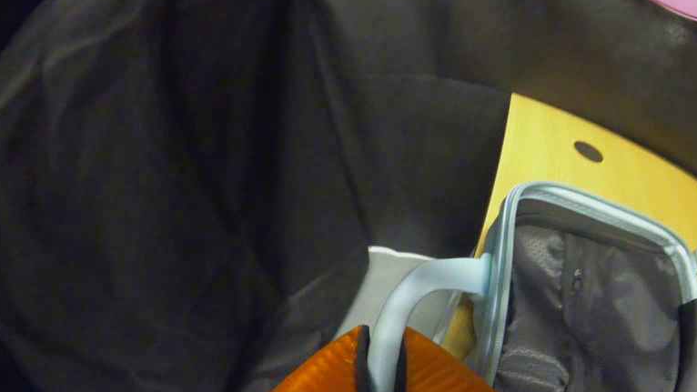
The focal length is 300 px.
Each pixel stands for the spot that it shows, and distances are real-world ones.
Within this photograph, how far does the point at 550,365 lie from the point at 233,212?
45.8 cm

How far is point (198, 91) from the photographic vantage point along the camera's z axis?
0.307m

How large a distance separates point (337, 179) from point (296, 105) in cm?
24.0

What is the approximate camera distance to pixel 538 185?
0.625 ft

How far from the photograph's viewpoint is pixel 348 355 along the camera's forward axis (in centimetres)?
10.0

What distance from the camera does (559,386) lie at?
0.107 meters

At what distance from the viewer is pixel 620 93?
315mm

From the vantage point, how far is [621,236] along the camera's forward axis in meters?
0.171

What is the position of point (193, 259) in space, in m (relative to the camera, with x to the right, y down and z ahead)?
(-0.230, 0.101, 0.375)

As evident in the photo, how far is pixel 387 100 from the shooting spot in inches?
22.30

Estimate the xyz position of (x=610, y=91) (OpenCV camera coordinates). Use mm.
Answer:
(453, -224, 327)

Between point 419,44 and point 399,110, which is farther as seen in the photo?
point 399,110

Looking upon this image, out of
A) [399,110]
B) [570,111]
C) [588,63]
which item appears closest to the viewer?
[588,63]

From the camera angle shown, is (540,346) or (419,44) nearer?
(540,346)

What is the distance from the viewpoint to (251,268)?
20.86 inches

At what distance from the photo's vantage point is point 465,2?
0.353 metres

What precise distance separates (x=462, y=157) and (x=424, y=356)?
602mm

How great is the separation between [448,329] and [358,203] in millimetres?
659

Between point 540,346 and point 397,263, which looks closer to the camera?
point 540,346

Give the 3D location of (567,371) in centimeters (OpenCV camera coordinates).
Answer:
(13.6, 12.9, 11.3)

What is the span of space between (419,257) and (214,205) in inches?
31.25

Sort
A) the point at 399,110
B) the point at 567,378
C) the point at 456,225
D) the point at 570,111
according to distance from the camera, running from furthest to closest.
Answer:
the point at 456,225 > the point at 399,110 > the point at 570,111 > the point at 567,378

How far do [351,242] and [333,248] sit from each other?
0.071 metres
